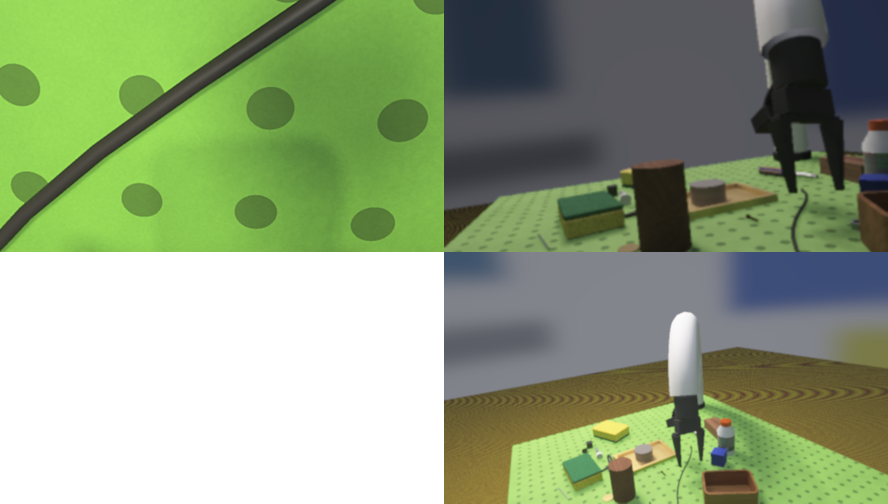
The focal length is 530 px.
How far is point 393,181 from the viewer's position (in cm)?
11.9

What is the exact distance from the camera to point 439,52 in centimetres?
10.5

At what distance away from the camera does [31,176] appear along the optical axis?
124mm

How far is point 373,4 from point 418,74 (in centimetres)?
1.7

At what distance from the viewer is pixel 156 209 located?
0.416 feet

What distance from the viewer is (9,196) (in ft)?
0.419

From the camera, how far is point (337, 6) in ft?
0.334

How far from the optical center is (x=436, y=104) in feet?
0.361

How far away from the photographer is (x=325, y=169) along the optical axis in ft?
0.390

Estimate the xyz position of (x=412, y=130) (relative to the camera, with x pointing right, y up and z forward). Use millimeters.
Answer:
(40, -1, 113)

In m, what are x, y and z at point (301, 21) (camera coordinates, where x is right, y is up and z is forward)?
(0.015, 0.019, 0.100)

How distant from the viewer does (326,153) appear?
0.383 ft

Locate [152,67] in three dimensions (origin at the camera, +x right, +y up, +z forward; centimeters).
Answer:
(-1.4, 1.2, 11.0)
